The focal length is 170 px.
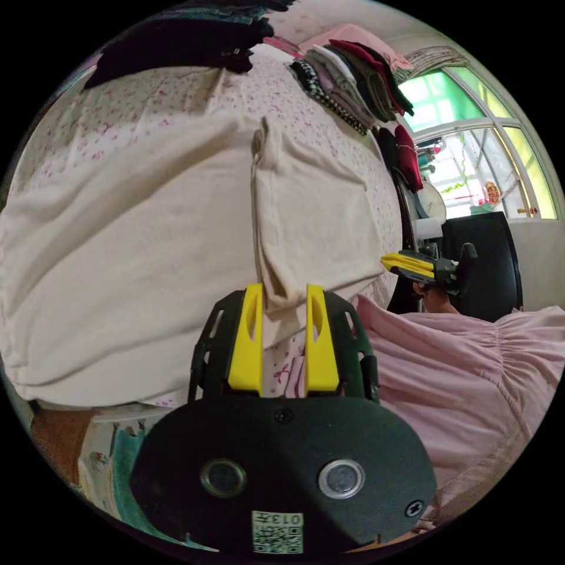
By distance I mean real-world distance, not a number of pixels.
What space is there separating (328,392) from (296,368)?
0.179 metres

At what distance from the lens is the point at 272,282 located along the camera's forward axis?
197mm

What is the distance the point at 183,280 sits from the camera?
0.485 feet

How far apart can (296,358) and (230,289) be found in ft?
0.459

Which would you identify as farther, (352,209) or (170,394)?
(352,209)

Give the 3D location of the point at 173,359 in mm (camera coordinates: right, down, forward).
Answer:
(-110, 71, 133)

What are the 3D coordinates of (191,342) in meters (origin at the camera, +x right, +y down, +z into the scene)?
(-0.093, 0.055, 0.146)

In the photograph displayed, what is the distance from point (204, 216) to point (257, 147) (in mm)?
143

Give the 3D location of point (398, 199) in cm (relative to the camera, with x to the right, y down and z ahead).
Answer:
(58.5, -45.3, 66.6)

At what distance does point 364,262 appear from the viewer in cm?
34.0

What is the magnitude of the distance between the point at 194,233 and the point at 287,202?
137mm

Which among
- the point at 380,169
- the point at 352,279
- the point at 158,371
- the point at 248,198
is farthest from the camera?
the point at 380,169

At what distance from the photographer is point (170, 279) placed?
14.0cm

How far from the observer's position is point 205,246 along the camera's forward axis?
16.1 cm

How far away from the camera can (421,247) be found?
772 millimetres

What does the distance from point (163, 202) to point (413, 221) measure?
41.66 inches

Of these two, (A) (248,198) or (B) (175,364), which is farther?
(A) (248,198)

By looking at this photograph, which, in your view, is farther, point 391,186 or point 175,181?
point 391,186

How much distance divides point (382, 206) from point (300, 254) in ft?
1.578

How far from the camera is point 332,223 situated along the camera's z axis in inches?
11.18

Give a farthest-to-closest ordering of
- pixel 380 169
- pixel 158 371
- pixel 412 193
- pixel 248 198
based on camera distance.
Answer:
pixel 412 193
pixel 380 169
pixel 248 198
pixel 158 371

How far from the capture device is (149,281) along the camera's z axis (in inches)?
5.01

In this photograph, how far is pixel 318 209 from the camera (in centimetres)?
26.2
